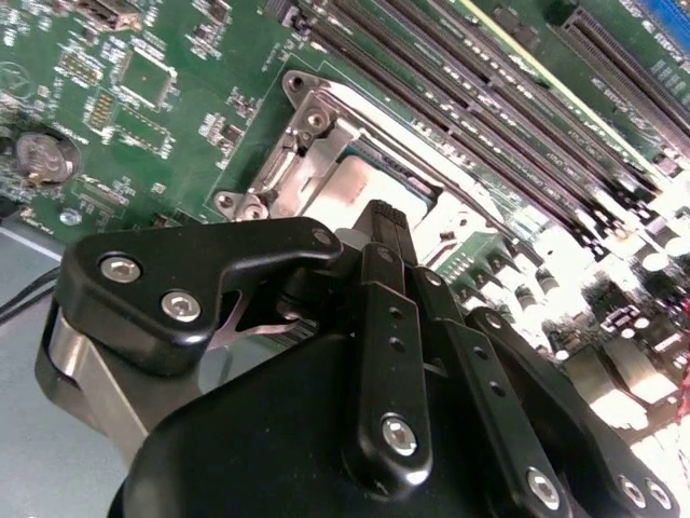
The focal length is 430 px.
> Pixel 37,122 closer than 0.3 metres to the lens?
Yes
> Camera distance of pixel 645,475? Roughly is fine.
0.09 metres
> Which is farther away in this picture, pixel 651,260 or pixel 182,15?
Pixel 651,260
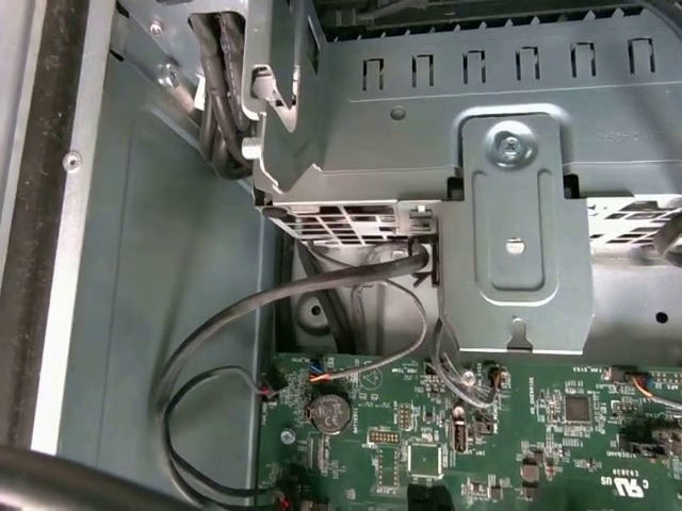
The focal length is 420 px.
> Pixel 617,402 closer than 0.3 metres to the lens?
Yes
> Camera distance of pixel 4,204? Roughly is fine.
0.10 metres
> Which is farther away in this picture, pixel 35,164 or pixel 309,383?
Pixel 309,383
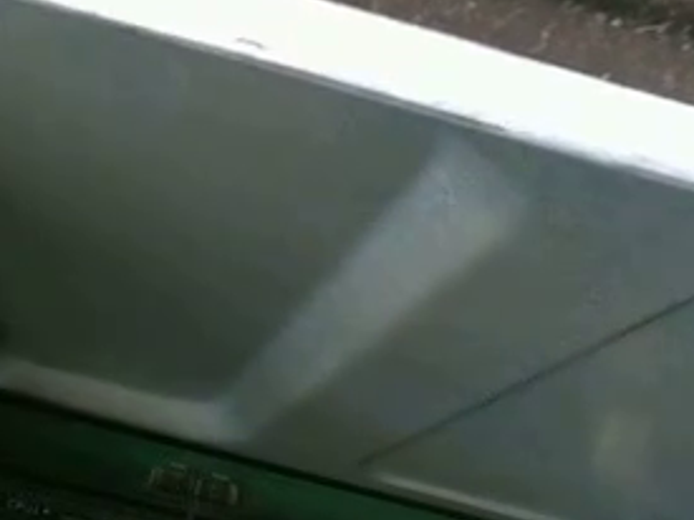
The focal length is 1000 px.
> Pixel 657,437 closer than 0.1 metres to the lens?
No
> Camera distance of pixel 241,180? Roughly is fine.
0.10 metres
